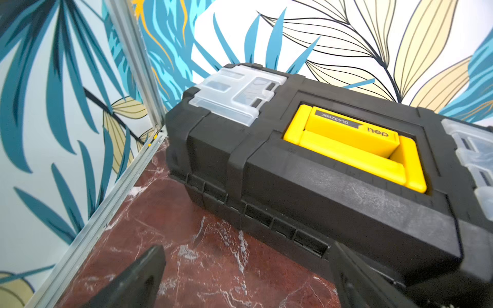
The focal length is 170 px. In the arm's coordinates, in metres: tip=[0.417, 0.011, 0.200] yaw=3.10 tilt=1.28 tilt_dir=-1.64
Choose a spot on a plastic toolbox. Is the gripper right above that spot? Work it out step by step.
Plastic toolbox: pixel (305, 193)
Spot straight below the gripper: (244, 258)
Gap right in the image ~ 0.054 m
Gap up in the image ~ 0.052 m
Image right, in the arm's axes = (cos(yaw), sin(yaw)) = (cos(3.10), sin(3.10)) = (-0.999, 0.042)
Image up, in the arm's axes = (-sin(yaw), cos(yaw)) = (-0.042, -0.999)
Move = gap right * image right + gap up * image up = 0.054 * (-0.999, 0.042) + 0.052 * (-0.042, -0.999) = (-0.056, -0.050) m
New position = tip + move = (0.417, 0.011) + (-0.056, -0.050) = (0.361, -0.039) m
Length of the move = sqrt((-0.056)**2 + (-0.050)**2) = 0.075 m
Lined up (within 0.02 m)? 0.075 >= 0.02, so no
